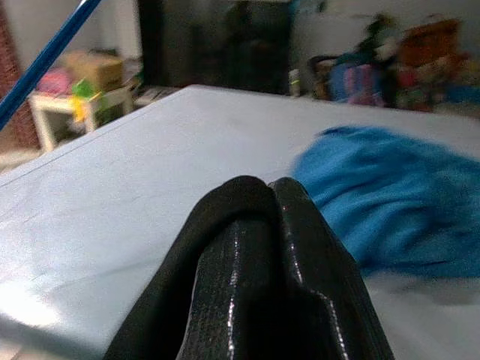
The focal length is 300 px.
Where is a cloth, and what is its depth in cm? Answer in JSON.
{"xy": [397, 196], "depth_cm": 24.8}
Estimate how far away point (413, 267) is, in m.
0.248
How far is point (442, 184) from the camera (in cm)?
26.0
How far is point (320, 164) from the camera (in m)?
0.293
